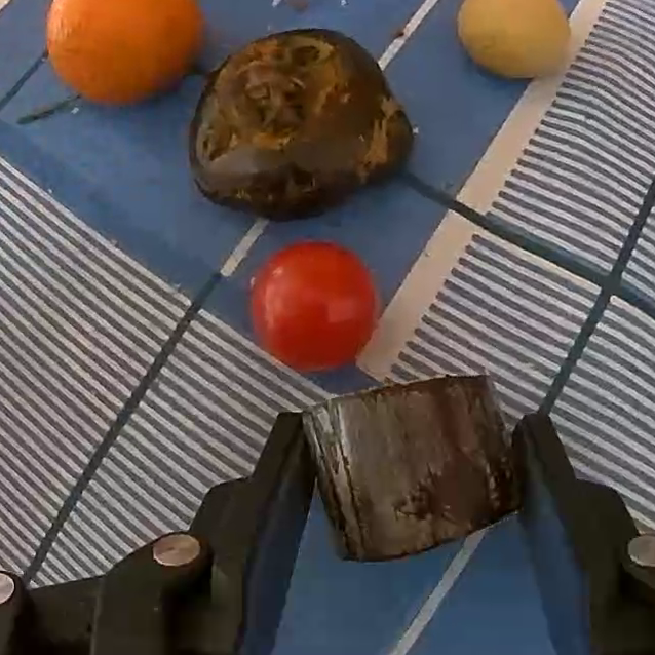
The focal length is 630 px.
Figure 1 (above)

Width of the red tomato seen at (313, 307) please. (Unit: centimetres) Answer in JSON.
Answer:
{"estimate_cm": 2.6}
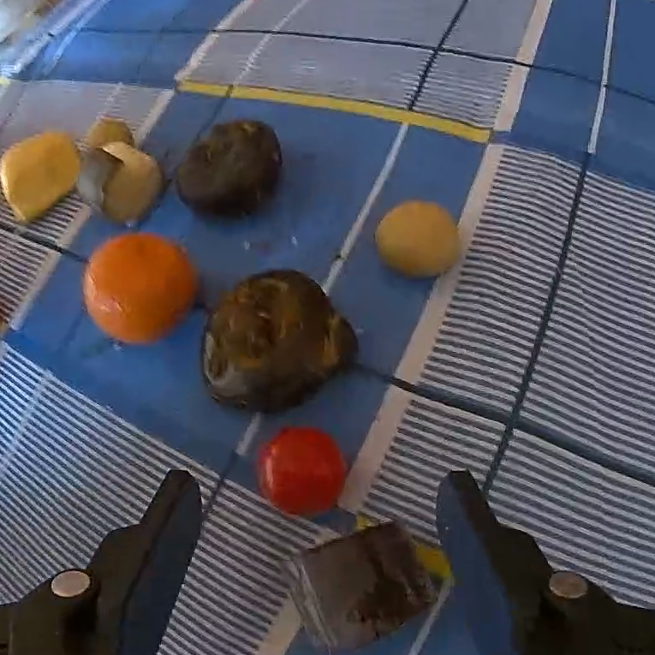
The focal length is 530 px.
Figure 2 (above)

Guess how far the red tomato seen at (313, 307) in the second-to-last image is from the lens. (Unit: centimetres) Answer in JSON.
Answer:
{"estimate_cm": 11.9}
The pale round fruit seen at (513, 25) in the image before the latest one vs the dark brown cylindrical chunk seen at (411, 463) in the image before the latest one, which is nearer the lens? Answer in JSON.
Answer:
{"estimate": "dark brown cylindrical chunk"}
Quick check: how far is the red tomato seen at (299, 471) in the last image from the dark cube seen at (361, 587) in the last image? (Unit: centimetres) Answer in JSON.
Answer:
{"estimate_cm": 3.9}
